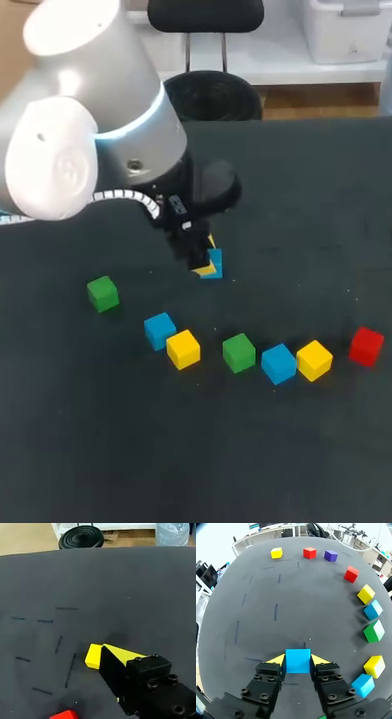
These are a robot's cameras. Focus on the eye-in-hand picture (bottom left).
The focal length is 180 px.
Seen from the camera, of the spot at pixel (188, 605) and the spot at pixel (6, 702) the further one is the spot at pixel (188, 605).
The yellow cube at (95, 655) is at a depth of 25.8 centimetres.
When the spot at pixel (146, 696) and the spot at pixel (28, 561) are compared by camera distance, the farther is the spot at pixel (28, 561).
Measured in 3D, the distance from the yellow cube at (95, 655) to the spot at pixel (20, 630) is 16.6 centimetres.
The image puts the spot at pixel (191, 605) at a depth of 30.2 centimetres.
